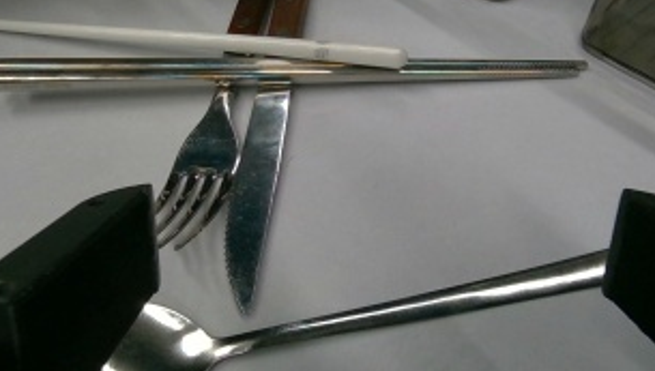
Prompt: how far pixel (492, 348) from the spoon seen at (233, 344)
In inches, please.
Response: roughly 2.8 in

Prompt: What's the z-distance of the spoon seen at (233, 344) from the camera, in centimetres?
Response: roughly 13.3 cm

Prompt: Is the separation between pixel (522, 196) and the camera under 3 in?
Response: no

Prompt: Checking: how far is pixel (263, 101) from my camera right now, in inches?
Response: roughly 7.1 in

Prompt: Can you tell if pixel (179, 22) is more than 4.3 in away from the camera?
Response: yes

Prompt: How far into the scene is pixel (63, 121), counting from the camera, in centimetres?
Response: roughly 18.9 cm

